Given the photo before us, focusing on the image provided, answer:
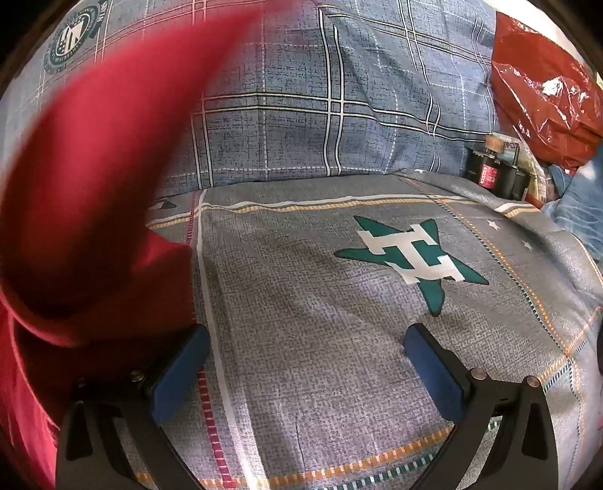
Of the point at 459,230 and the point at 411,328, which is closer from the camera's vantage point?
the point at 411,328

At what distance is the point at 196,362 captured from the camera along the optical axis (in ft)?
0.274

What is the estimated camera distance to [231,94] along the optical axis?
173 mm

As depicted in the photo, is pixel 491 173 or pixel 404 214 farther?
pixel 491 173

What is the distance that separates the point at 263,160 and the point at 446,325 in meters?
0.212

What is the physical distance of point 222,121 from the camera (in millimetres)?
187

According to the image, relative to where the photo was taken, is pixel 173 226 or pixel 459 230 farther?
pixel 459 230

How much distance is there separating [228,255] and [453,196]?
252 mm

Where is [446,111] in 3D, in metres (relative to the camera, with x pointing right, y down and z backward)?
(0.179, -0.186, -0.210)

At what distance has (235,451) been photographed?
0.207ft

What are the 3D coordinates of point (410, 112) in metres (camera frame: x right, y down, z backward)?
(0.120, -0.166, -0.206)

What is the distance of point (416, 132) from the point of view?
227 millimetres

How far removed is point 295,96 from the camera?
0.183 m

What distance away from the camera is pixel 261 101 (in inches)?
7.16

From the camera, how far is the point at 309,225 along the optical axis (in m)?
0.169

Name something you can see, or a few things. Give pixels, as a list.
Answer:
- red plastic bag (542, 86)

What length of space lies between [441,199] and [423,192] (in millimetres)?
23
